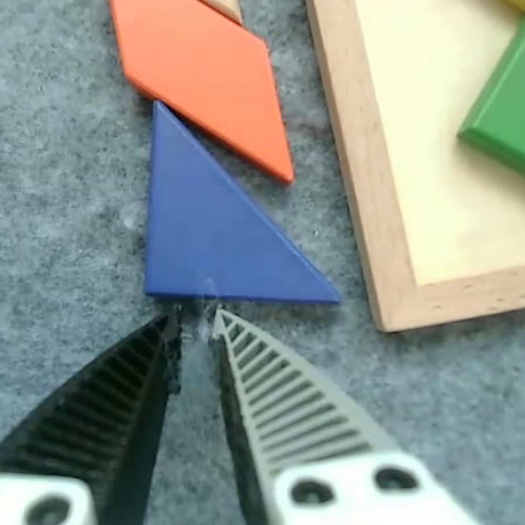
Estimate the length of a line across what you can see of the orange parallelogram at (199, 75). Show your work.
Real size ~ 2.5 cm
Endpoints: (177, 111), (234, 21)
Apparent size = sqrt((234 - 177)**2 + (111 - 21)**2) = 107 px
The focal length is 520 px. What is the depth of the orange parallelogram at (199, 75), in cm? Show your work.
Depth = focal length * real size / apparent size = 520 * 2.5 / 107 = 12.1 cm
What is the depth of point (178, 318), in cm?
12.8
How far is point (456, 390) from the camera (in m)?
0.13
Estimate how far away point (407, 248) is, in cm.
12.1
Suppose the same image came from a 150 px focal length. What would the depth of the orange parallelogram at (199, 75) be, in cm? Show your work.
Depth = focal length * real size / apparent size = 150 * 2.5 / 107 = 3.5 cm
